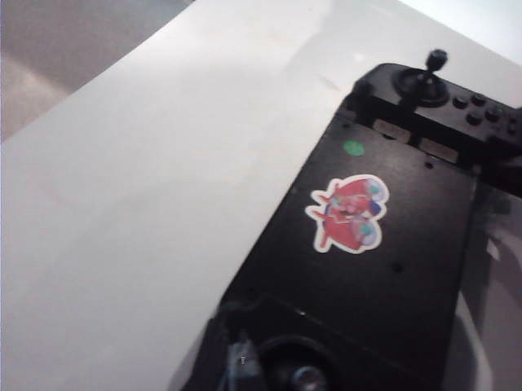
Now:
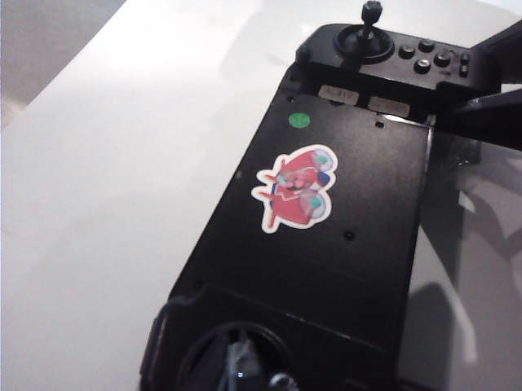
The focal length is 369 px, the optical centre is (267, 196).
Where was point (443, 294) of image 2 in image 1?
[466, 336]
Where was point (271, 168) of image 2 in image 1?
[325, 189]
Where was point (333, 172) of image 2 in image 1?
[385, 203]
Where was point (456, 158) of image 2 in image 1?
[491, 208]
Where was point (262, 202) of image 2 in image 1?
[315, 221]
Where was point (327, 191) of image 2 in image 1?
[378, 221]
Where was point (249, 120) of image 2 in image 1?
[299, 137]
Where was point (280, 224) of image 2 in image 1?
[332, 245]
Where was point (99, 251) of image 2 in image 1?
[147, 238]
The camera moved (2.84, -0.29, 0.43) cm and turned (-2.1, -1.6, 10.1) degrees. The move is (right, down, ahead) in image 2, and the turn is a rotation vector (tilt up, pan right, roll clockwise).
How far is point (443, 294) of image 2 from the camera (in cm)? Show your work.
Match in image 1: (466, 336)
Lens distortion: small
Corrected for the turn = (466, 336) rotated by (2.1, 1.6, -10.1) degrees = (498, 285)
Parallax in x = 498 - 443 = 55 px
Pixels from centre = 498 - 267 = 231 px
Depth = (focal length * move right - pixels from centre * move ahead) / parallax = (369 * 2.84 - 231 * 0.43) / 55 = (1047.96 - 99.33) / 55 = 948.63 / 55 = 17.2 cm
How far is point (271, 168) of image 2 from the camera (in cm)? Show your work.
Match in image 1: (325, 189)
Lens distortion: small
Corrected for the turn = (325, 189) rotated by (2.1, 1.6, -10.1) degrees = (332, 164)
Parallax in x = 332 - 271 = 61 px
Pixels from centre = 332 - 267 = 65 px
Depth = (focal length * move right - pixels from centre * move ahead) / parallax = (369 * 2.84 - 65 * 0.43) / 61 = (1047.96 - 27.95) / 61 = 1020.01 / 61 = 16.7 cm
